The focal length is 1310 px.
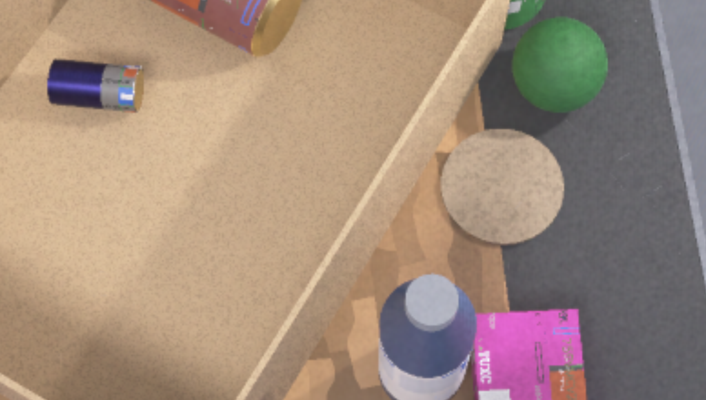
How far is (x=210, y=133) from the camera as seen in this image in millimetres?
950

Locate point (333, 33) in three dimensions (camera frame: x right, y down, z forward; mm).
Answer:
(-14, -124, 978)

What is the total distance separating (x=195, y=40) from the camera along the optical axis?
0.977 m

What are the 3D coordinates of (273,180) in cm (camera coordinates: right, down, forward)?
(-5.6, -1.4, 93.7)

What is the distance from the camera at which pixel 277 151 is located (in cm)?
94.5

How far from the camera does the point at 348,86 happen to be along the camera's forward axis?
0.962 meters

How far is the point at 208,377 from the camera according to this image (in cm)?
88.8

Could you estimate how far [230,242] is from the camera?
3.021 ft

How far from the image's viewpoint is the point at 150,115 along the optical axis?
3.136 ft

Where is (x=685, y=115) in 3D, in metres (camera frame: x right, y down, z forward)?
(0.438, -0.112, 1.704)

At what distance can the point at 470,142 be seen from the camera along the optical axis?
3.098 feet

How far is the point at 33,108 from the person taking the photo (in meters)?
0.959
